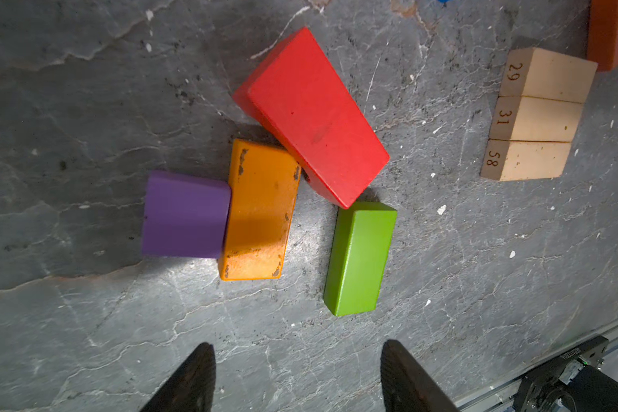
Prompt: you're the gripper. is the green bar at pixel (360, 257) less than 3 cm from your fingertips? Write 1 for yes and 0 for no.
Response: 0

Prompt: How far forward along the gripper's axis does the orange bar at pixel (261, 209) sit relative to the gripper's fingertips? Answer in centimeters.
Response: Around 4.3 cm to go.

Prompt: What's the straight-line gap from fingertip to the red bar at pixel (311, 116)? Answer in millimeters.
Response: It measures 82 mm.

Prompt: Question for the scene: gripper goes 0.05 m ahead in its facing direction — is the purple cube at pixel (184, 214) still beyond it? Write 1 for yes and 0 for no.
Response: 0

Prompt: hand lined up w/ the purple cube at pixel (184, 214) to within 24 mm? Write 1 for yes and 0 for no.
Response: 0

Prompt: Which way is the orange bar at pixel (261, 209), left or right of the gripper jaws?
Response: Left, as far as I can tell.

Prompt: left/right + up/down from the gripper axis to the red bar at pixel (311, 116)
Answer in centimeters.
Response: It's 0.5 cm right and 7.1 cm up in the gripper's frame.

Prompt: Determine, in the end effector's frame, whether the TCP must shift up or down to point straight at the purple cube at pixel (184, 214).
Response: Go up.

